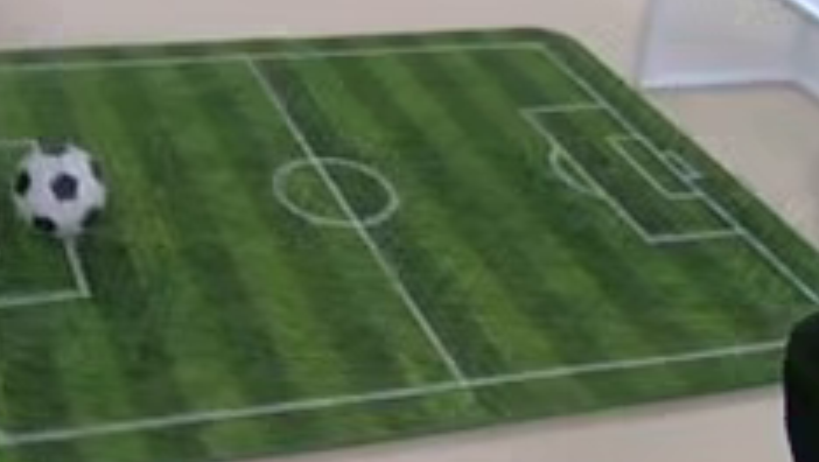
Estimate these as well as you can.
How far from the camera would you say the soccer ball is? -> It's roughly 33.9 cm from the lens.
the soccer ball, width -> The soccer ball: about 2.3 cm.
